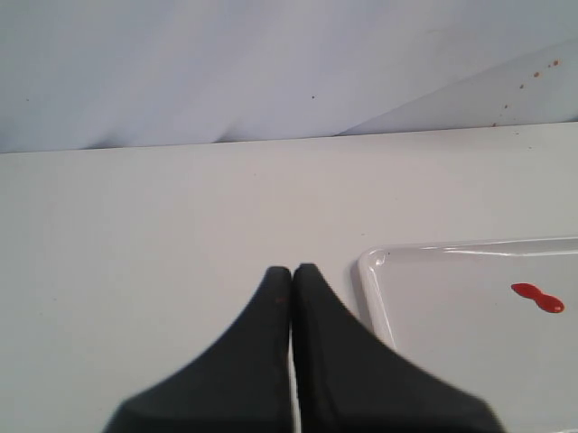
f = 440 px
1. Is the spot at 332,62 further back in the scene than the spot at 288,263?
Yep.
2. From the camera's point of view, which is nearer: the spot at 81,388 or the spot at 515,195? Reply in plain English.
Of the spot at 81,388 and the spot at 515,195, nearest the camera position is the spot at 81,388.
3. What is the direct line distance between the spot at 51,95 and the spot at 223,84? Reply in plain English.
The spot at 51,95 and the spot at 223,84 are 24.6cm apart.
4. whats closer to the camera the spot at 223,84 or the spot at 128,383
Reply in plain English.
The spot at 223,84 and the spot at 128,383 differ in depth, and the closer of them is the spot at 128,383.
5. how far the spot at 515,195 from the spot at 128,383
Reply in plain English.
A string stretched from the spot at 515,195 to the spot at 128,383 would measure 43.3cm.
6. Compute the norm of the vector from the spot at 288,263 to the spot at 81,388. Reply in plain English.
The spot at 288,263 and the spot at 81,388 are 19.7cm apart.
